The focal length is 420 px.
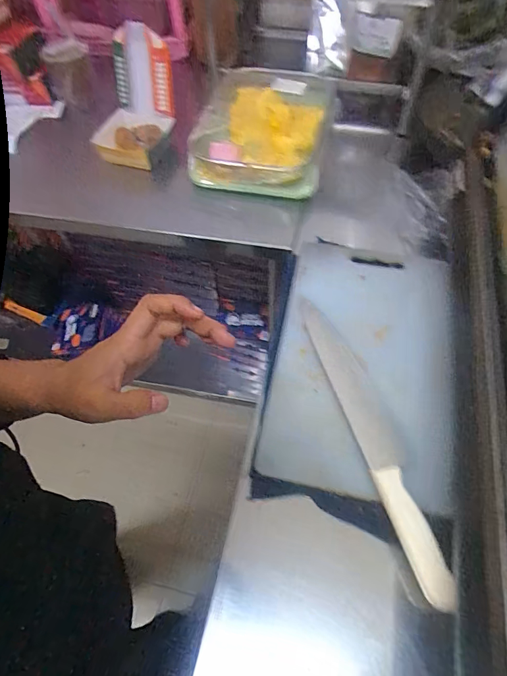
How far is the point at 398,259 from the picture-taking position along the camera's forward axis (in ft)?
2.052

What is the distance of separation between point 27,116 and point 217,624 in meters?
1.051

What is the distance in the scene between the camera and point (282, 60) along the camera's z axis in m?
1.049

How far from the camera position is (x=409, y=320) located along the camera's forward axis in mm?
578

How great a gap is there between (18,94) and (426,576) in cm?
111.3

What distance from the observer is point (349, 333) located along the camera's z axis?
566 millimetres

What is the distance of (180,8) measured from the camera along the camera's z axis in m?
0.901

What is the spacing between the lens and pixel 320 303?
1.951ft

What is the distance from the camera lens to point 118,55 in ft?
2.449

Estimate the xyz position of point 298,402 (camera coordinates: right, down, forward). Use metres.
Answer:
(0.055, 0.079, 0.514)

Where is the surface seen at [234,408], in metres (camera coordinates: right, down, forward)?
(-0.063, 0.236, 1.413)

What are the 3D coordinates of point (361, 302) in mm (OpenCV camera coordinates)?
(154, -51, 598)

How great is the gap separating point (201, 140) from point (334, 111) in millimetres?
385

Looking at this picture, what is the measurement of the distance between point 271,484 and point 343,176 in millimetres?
818

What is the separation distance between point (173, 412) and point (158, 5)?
111.2 centimetres

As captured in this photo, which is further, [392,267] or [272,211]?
[272,211]

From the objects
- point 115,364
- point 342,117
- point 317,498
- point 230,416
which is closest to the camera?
point 115,364

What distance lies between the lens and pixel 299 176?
678mm

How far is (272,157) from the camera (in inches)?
29.69

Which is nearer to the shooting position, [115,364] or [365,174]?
[115,364]

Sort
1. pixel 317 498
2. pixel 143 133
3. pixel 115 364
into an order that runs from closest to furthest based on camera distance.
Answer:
pixel 115 364 < pixel 317 498 < pixel 143 133

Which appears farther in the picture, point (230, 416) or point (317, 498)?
point (230, 416)

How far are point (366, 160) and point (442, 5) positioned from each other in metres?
0.335
